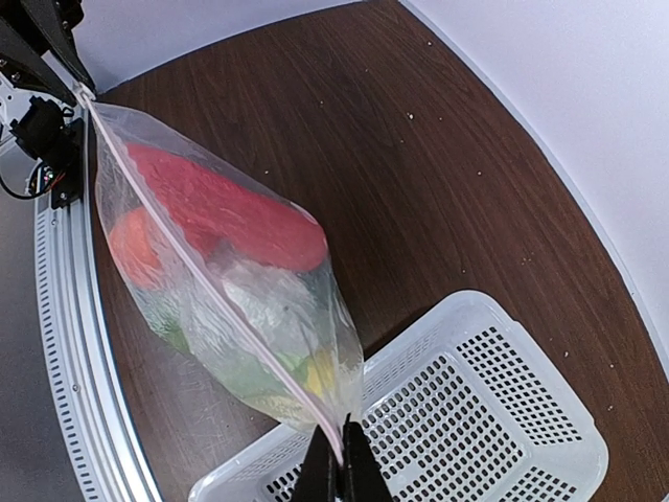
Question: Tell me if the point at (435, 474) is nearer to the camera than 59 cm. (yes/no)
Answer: Yes.

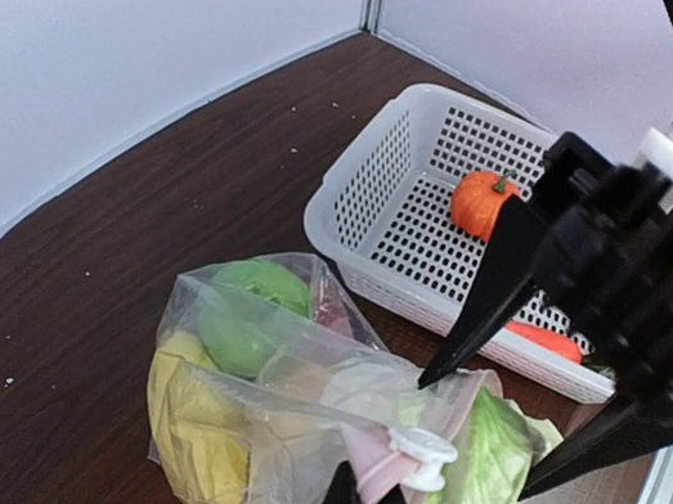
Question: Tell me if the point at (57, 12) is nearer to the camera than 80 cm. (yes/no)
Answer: Yes.

